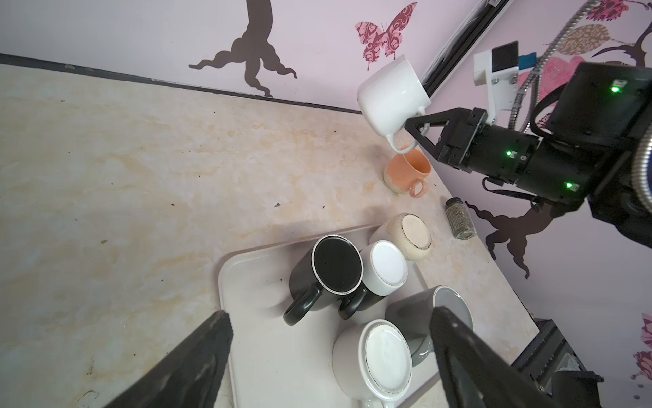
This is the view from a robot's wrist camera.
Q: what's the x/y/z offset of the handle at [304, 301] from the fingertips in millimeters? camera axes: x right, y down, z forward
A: (-31, 74, 190)
